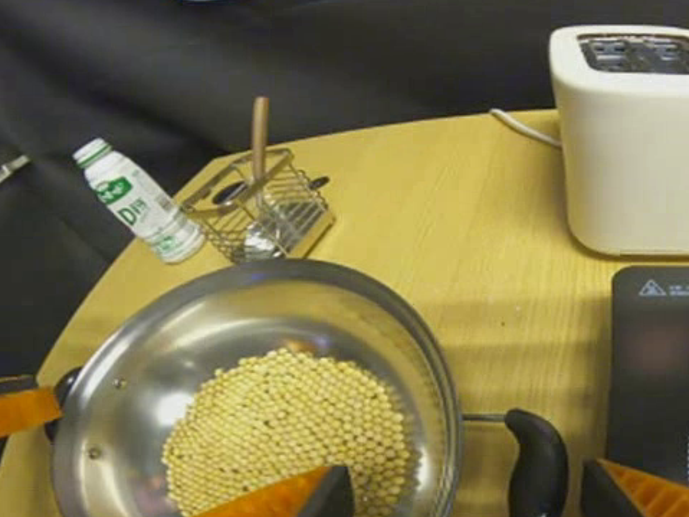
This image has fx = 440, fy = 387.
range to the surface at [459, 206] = 14 in
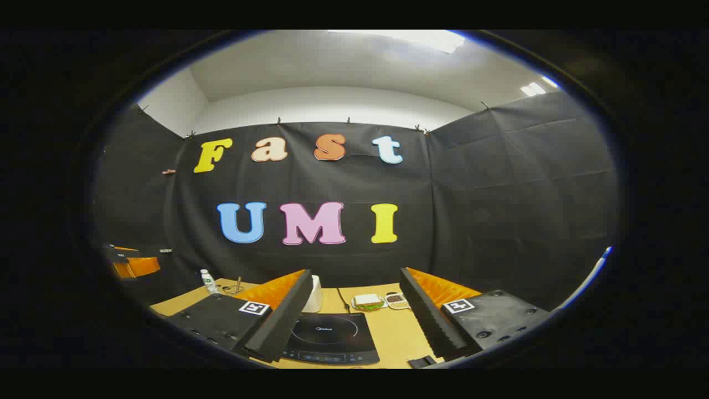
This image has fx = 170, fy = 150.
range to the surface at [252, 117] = 31 in
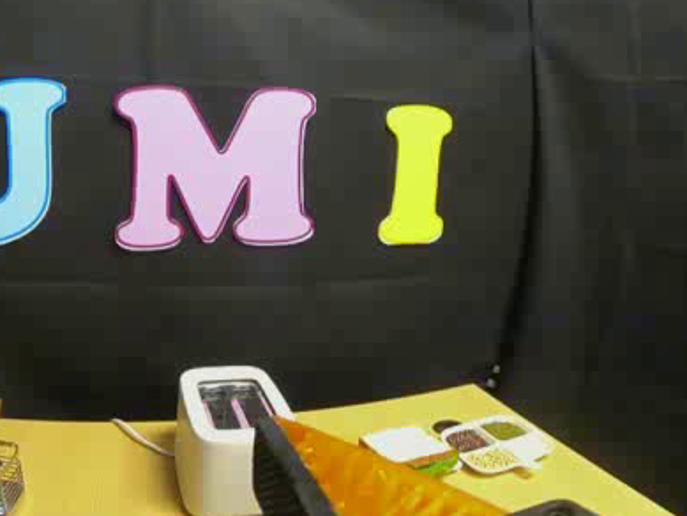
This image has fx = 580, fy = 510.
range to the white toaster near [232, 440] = 25 in
